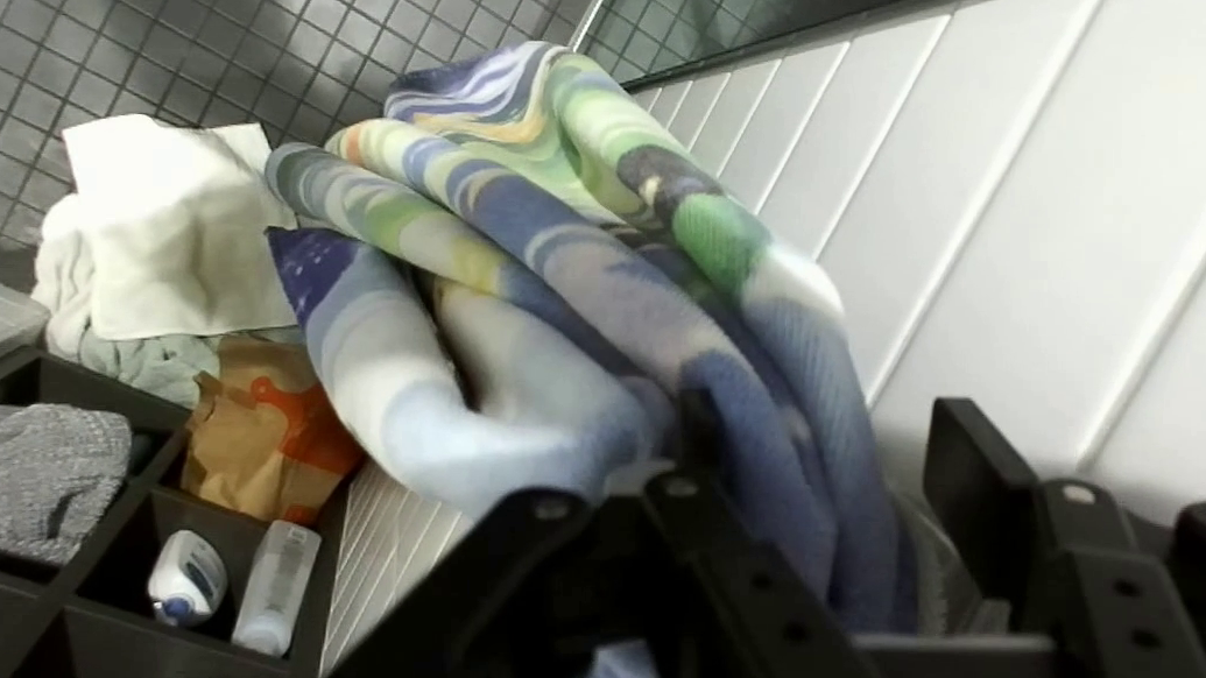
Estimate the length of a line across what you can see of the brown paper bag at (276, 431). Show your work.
Actual size ≈ 22.2 cm
Edge pixels: (256, 517), (297, 345)
Size in the image = √((297 - 256)² + (517 - 345)²) = 177 px
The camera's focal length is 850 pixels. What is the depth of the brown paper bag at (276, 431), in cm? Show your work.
Distance from the camera = focal length · actual size / size in the image = 850 · 22.2 / 177 = 106.6 cm
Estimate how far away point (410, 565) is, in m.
0.67
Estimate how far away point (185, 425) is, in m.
1.09
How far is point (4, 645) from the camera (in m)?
0.69
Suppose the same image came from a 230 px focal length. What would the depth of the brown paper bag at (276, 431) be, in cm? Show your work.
Distance from the camera = focal length · actual size / size in the image = 230 · 22.2 / 177 = 28.8 cm
